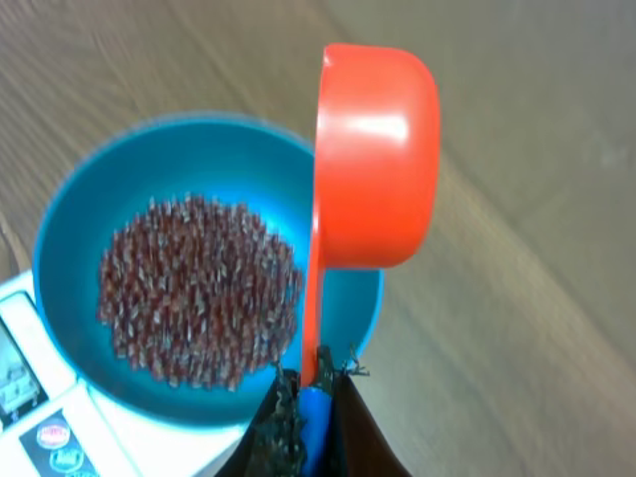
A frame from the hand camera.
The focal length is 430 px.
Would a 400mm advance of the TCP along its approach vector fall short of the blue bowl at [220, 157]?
Nope
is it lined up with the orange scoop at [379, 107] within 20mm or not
Nope
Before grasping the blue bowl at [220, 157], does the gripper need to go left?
Yep
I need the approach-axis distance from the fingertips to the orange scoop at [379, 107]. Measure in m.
0.030
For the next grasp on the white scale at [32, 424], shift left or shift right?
left
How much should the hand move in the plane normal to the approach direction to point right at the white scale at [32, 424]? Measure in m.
left 0.157, down 0.115
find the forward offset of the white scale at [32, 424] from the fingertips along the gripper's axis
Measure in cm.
9.3
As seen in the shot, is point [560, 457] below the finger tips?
Yep
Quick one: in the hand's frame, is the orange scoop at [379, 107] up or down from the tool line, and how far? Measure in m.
up 0.057
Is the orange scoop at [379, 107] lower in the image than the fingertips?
Nope
